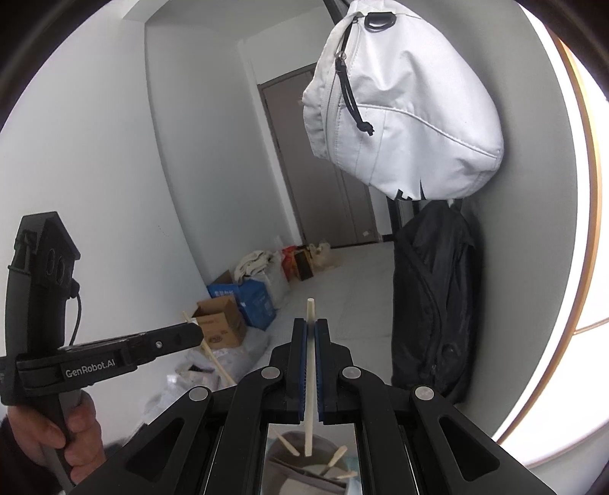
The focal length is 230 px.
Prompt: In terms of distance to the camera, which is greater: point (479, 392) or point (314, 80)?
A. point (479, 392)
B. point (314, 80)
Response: A.

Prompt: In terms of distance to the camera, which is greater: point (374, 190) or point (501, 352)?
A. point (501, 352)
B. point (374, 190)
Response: B.

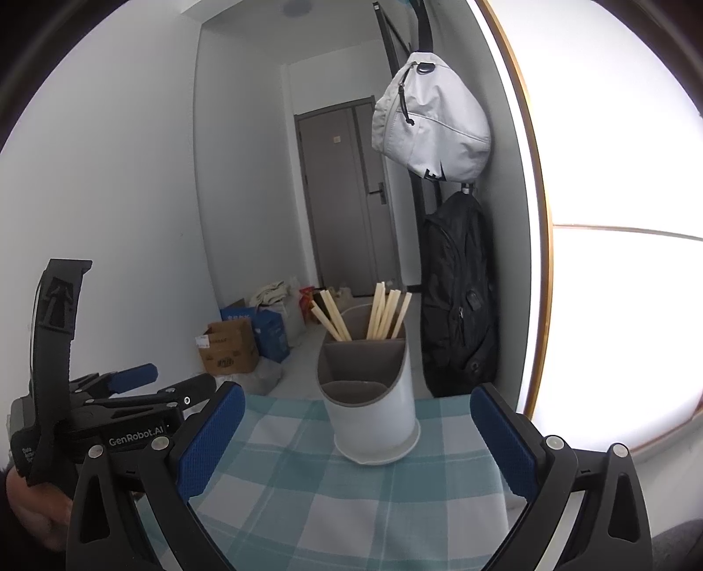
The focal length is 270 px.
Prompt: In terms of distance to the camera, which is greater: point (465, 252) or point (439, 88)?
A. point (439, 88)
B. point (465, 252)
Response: B.

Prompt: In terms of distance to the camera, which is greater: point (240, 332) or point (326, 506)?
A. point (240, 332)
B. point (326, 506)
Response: A.

